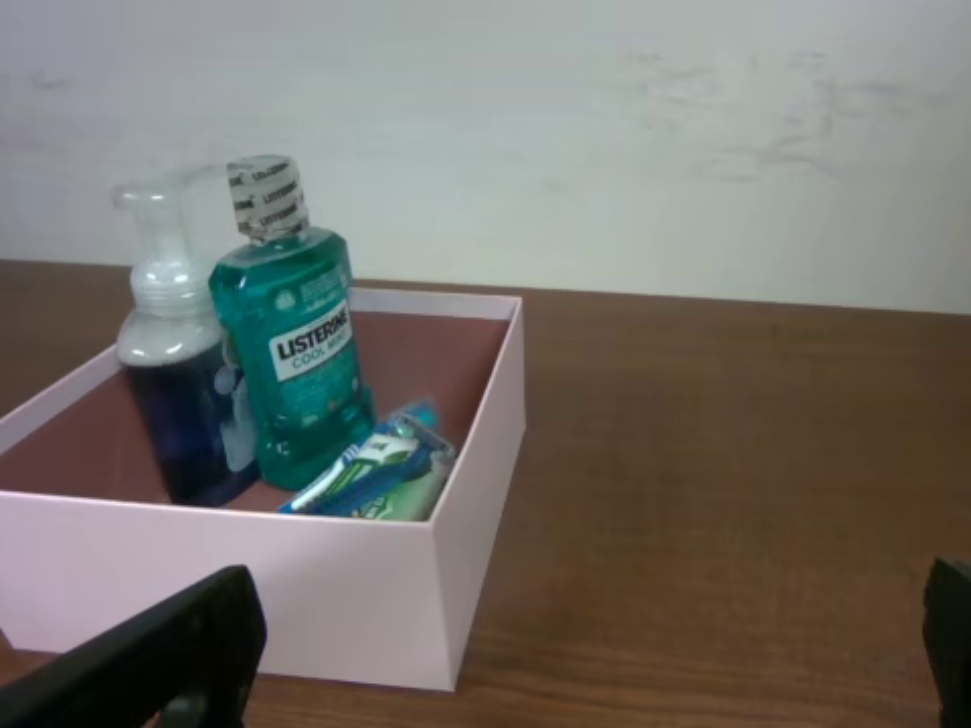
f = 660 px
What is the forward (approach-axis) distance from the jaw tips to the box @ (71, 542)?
0.114 m.
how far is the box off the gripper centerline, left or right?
0.184 m left.
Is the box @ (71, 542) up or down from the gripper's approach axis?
Down.
